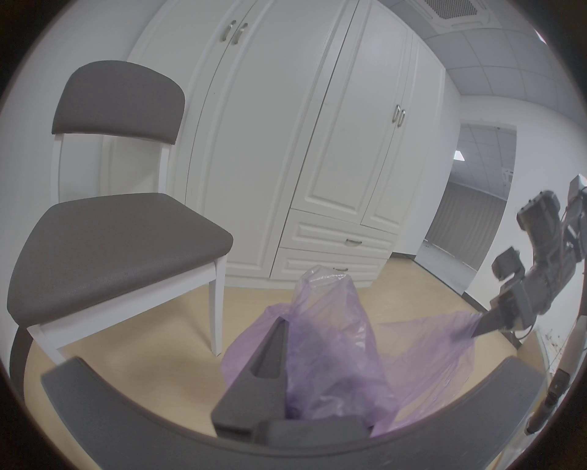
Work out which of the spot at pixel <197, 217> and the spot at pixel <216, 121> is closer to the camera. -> The spot at pixel <197, 217>
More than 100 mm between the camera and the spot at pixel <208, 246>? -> Yes
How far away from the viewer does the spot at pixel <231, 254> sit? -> 654 mm
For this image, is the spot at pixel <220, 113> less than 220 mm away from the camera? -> No
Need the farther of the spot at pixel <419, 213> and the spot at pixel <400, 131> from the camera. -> The spot at pixel <419, 213>
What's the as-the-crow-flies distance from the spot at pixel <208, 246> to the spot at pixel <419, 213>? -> 2387 mm
